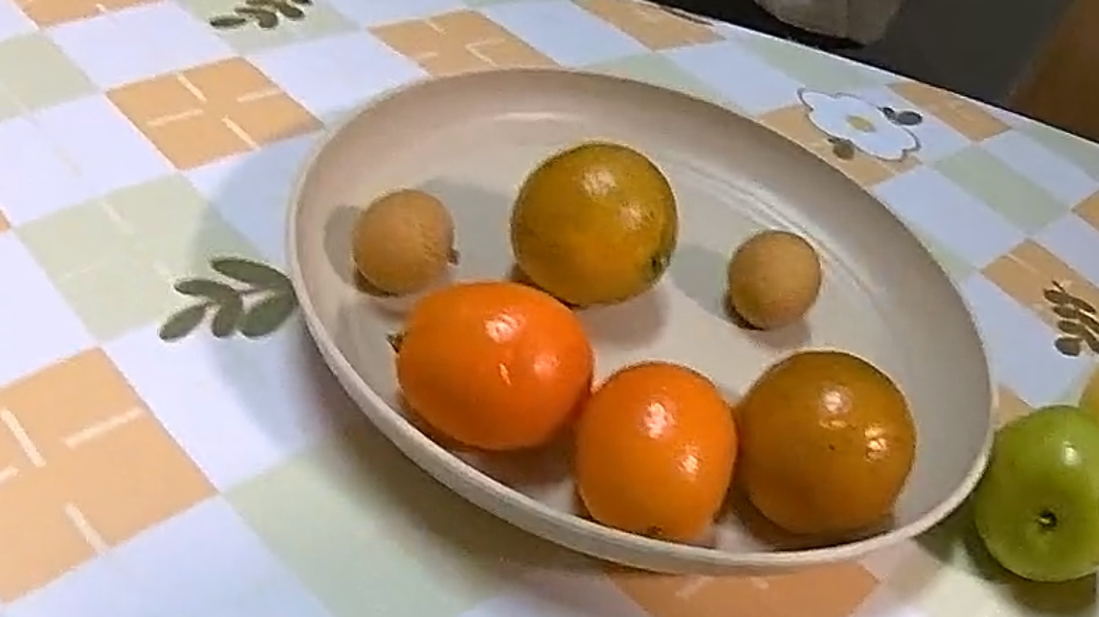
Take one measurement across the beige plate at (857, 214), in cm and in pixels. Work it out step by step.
True span ~ 19.0 cm
Edges: (297, 183), (983, 469)
Apparent span = sqrt((983 - 297)**2 + (469 - 183)**2) = 743 px
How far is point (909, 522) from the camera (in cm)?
24.6
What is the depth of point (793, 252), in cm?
29.3
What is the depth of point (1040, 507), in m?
0.255
